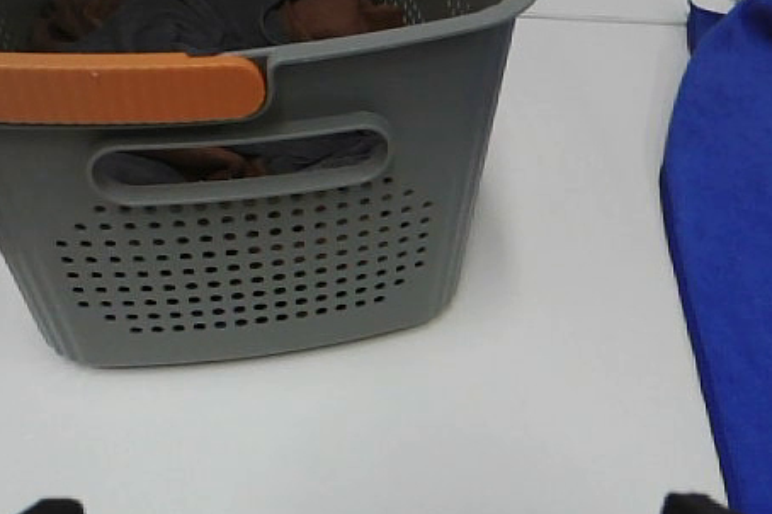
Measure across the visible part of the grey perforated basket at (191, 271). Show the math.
Physical size ~ 23.5 cm
Edge pixels: (19, 286), (496, 99)
Size in the image = sqrt((496 - 19)**2 + (286 - 99)**2) = 512 px
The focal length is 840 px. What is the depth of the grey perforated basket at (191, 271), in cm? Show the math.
Distance = focal length * physical size / size in the image = 840 * 23.5 / 512 = 38.6 cm
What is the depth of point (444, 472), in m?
0.412
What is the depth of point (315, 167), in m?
0.357
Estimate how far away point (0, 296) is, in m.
0.481
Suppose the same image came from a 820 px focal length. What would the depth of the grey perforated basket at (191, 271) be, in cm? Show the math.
Distance = focal length * physical size / size in the image = 820 * 23.5 / 512 = 37.6 cm
